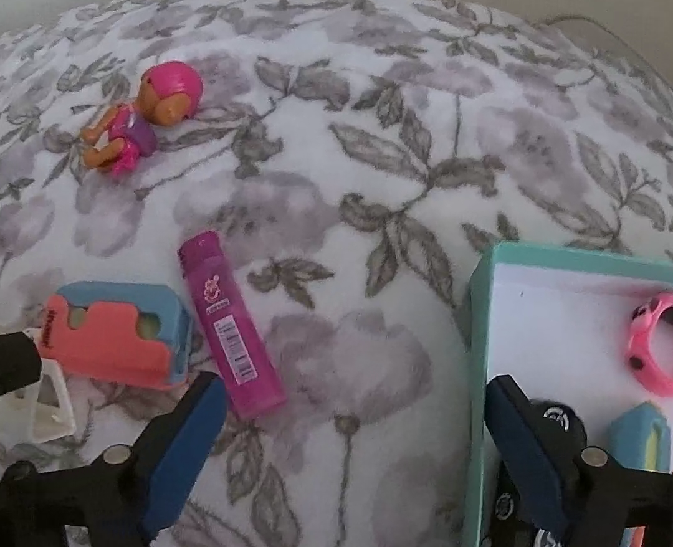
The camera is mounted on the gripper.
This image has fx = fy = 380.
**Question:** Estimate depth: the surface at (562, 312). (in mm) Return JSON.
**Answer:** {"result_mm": 151}

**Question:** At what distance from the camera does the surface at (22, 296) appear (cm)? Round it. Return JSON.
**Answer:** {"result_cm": 16}

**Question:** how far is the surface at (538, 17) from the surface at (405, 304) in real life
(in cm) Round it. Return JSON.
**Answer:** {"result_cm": 37}

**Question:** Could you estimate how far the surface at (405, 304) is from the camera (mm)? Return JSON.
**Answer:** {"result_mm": 158}

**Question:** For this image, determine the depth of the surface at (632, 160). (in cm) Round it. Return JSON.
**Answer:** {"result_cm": 20}

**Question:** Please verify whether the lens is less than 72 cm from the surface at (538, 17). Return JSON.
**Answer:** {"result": true}

